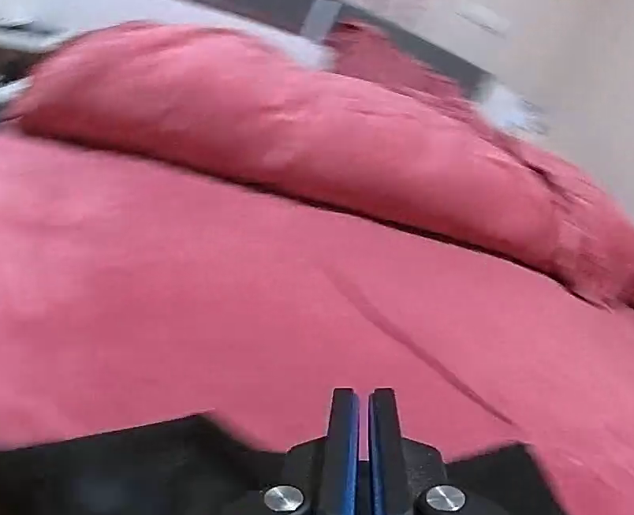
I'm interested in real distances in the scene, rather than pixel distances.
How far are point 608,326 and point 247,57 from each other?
3.023ft

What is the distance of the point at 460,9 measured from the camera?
6.804ft

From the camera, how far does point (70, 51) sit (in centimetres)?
65.7

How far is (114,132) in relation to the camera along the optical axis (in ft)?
2.250

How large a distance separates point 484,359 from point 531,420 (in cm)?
11.0

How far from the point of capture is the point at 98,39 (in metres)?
0.692

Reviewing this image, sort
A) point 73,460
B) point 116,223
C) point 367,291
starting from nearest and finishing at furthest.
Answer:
point 73,460
point 116,223
point 367,291

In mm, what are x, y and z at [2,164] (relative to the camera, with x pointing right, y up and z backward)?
(-451, 133, -579)

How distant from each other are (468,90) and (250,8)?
1121 mm

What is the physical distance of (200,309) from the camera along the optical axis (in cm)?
48.4

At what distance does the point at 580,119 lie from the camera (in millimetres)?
2281

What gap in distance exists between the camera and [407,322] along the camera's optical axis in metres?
0.609

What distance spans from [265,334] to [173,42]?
522 millimetres

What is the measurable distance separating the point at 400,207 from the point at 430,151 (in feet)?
0.425

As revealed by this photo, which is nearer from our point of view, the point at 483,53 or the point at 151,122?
the point at 151,122

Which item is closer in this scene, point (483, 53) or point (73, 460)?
point (73, 460)

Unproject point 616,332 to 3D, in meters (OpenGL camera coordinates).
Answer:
(0.658, -0.164, -0.917)

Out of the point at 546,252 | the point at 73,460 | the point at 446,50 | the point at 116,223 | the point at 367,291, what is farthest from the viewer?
the point at 446,50

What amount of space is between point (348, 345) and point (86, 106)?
0.516 m

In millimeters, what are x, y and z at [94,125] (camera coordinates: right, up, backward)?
(-344, 201, -670)

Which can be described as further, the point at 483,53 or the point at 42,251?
the point at 483,53

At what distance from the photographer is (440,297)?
0.712 m

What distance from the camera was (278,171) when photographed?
2.558ft
